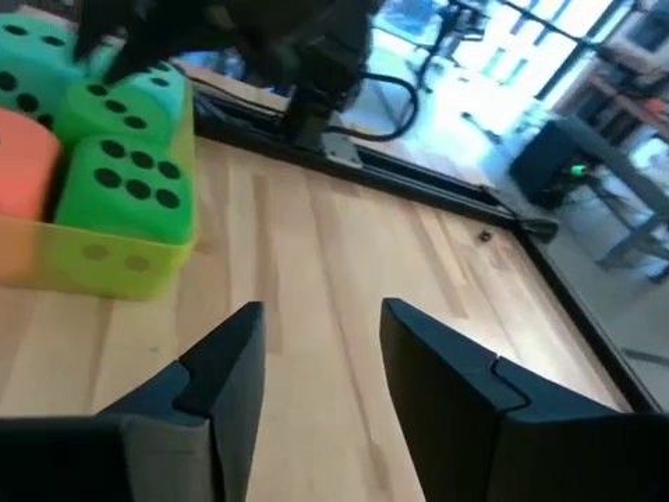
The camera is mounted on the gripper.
Input: depth from camera for the shallow yellow-green tray at column 28, row 258
[A] 22 in
[B] 10 in
[C] 5 in
[D] 2 in
Output: [B] 10 in
Input: Which lies at a shorter distance from the camera: the surface at column 657, row 279 or the surface at column 0, row 389?
[A] the surface at column 0, row 389
[B] the surface at column 657, row 279
Output: [A] the surface at column 0, row 389
Input: Which one is more distant from the lens: the surface at column 448, row 71 or the surface at column 595, row 320?
[A] the surface at column 595, row 320
[B] the surface at column 448, row 71
Output: [B] the surface at column 448, row 71
Input: what depth is the surface at column 403, row 279 at
[A] 19 in
[B] 4 in
[C] 9 in
Output: [A] 19 in
